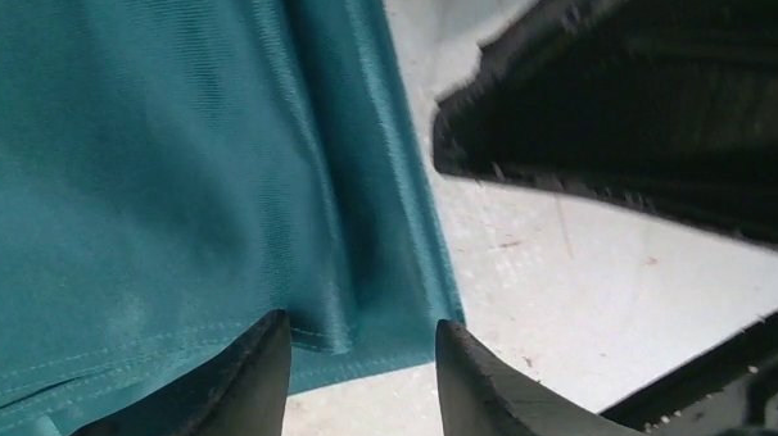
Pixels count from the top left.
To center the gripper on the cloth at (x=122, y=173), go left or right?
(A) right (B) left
B
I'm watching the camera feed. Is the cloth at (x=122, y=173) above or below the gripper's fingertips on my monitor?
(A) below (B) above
B
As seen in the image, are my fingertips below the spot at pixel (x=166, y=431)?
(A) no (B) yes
A
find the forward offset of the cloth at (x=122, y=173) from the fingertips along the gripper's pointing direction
2.2 cm
